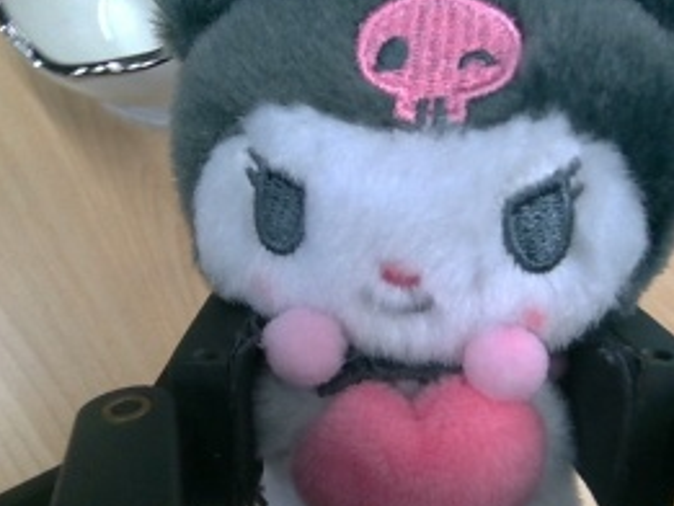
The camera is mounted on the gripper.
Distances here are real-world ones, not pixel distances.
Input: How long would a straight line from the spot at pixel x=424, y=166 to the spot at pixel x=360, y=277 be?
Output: Roughly 1.7 centimetres
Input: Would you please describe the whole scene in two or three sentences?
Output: A plush character with a white face, a dark grey hood and a pink skull emblem on its forehead sits between the black jaws of a gripper. It has two pink pom-poms below its face and a fuzzy pink heart on its front. Behind it is a light wood-grain surface, with part of a shiny white object with a silvery rim at the top left.
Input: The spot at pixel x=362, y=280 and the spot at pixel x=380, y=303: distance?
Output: Roughly 0.4 centimetres
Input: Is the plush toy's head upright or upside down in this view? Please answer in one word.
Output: Upright
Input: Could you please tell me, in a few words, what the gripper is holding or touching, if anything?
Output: A dark grey and white plush toy.
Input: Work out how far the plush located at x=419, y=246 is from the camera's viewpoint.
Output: Roughly 7.2 centimetres
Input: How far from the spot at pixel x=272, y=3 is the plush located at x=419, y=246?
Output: Roughly 3.6 centimetres
